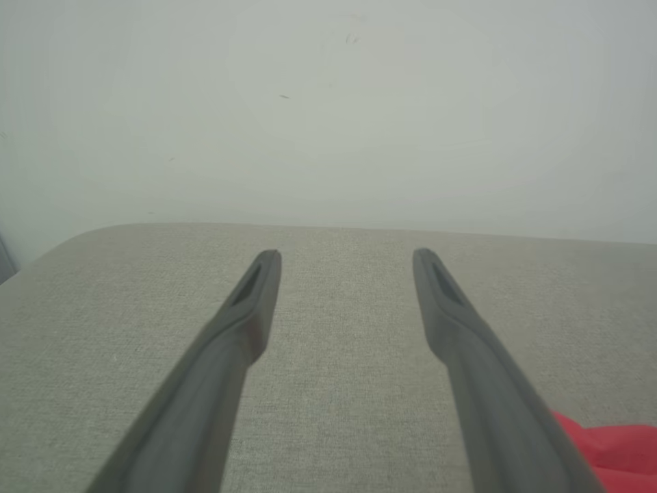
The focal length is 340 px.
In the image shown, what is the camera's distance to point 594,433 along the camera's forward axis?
0.214 metres

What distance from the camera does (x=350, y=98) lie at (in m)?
0.561

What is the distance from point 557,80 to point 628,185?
10.91 inches

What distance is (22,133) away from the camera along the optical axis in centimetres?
63.8

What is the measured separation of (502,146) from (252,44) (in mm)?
466

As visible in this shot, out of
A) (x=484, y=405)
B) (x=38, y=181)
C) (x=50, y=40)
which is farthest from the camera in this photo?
(x=38, y=181)

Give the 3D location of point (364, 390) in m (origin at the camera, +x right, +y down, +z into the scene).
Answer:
(0.027, 0.108, 0.254)

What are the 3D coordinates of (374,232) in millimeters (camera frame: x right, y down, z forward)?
(67, -21, 490)

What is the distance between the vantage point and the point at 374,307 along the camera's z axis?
0.332 metres

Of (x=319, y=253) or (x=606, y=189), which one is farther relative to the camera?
(x=606, y=189)

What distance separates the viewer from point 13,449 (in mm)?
221

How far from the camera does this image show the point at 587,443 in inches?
8.13

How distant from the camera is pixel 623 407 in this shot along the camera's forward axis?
23.5 centimetres

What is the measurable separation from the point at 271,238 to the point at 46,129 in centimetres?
50.8

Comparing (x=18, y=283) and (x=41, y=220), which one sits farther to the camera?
(x=41, y=220)

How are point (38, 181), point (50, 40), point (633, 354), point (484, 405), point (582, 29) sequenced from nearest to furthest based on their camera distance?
point (484, 405) → point (633, 354) → point (582, 29) → point (50, 40) → point (38, 181)

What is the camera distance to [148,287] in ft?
1.199

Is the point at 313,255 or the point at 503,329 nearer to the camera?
the point at 503,329

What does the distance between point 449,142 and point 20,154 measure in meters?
0.810

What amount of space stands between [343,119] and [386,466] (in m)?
0.517

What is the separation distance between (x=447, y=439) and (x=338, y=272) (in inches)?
8.14

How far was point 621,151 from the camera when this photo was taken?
57.1cm

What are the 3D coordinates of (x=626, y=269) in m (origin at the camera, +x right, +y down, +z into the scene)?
(0.390, 0.031, 0.399)
